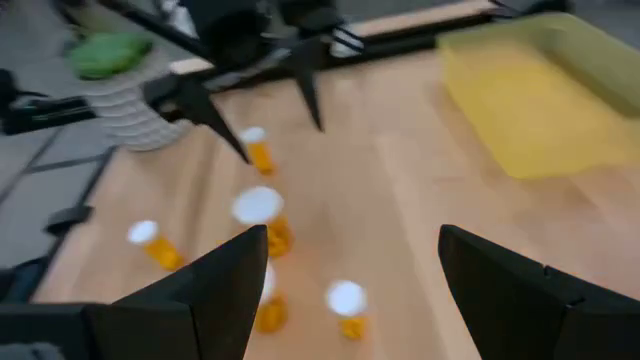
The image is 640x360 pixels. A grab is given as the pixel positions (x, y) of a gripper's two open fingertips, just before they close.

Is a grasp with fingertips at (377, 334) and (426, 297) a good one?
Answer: No

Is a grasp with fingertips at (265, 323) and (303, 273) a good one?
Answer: No

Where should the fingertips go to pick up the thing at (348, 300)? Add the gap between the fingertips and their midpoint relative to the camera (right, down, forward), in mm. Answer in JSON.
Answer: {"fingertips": [[321, 322], [377, 306]], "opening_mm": 47, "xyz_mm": [23, 106, 257]}

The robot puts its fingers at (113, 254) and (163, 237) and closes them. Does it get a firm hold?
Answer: No

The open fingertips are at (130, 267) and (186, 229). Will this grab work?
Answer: Yes

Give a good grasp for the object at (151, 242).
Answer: [[139, 263], [176, 231]]

